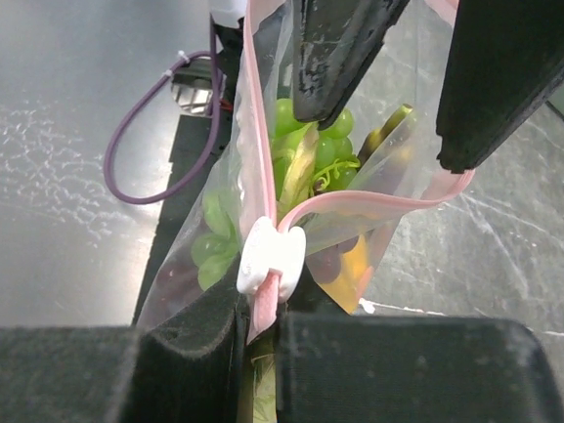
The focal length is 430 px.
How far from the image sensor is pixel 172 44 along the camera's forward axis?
558 mm

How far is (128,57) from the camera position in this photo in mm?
548

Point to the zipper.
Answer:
(378, 201)

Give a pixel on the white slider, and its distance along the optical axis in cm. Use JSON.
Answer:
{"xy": [270, 255], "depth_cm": 8.6}

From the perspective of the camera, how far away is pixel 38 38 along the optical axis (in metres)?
0.551

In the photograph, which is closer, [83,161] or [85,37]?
[83,161]

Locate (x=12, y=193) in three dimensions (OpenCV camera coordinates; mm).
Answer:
(-306, -20, 483)

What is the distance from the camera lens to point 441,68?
1.887ft

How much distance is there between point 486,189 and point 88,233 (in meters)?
0.475

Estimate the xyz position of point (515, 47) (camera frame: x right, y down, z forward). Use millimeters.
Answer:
(56, -40, 100)

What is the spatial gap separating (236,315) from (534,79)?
88 millimetres

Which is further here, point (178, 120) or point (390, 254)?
point (178, 120)

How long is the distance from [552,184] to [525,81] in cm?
51.6

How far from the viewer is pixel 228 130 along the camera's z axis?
0.516 metres

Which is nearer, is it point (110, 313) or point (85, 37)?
point (110, 313)

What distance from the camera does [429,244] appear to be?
49.5cm

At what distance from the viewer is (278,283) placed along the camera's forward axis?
90 mm

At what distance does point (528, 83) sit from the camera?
0.100 meters

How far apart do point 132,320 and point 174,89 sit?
28.2cm
